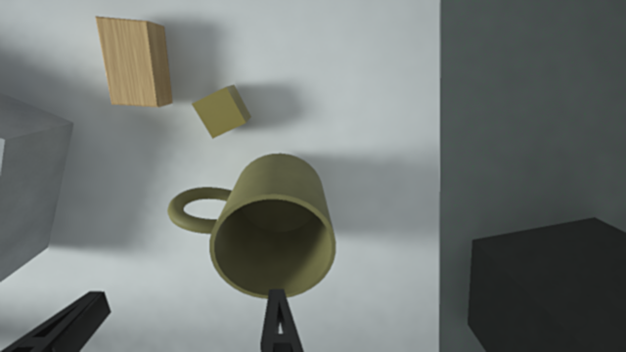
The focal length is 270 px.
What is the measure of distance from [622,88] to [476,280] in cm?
86.9

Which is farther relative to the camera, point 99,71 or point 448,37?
point 448,37

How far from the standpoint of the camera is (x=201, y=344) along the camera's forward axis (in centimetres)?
30.9

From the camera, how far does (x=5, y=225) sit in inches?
7.51

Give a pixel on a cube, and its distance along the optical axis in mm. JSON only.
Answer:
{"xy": [222, 110], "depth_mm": 191}

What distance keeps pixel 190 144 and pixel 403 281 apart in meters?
0.252

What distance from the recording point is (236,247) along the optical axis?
0.205 meters

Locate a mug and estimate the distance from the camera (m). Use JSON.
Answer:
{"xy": [266, 227], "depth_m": 0.254}

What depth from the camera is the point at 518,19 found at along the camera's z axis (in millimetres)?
851

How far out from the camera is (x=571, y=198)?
1.108 meters

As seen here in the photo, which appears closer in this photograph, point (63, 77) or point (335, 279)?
point (63, 77)

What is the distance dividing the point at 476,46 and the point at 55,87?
1039 mm

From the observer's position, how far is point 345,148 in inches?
9.27

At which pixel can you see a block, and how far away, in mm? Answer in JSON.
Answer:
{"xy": [135, 62], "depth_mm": 178}

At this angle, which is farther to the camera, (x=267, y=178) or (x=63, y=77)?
(x=63, y=77)

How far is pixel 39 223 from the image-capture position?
0.739ft

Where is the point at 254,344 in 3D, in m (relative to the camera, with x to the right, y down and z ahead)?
(-0.067, 0.194, 0.315)

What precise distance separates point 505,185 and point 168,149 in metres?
1.209

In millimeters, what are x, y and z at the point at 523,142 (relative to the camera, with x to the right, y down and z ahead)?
(775, -124, 1004)

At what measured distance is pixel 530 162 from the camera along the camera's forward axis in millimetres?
1037
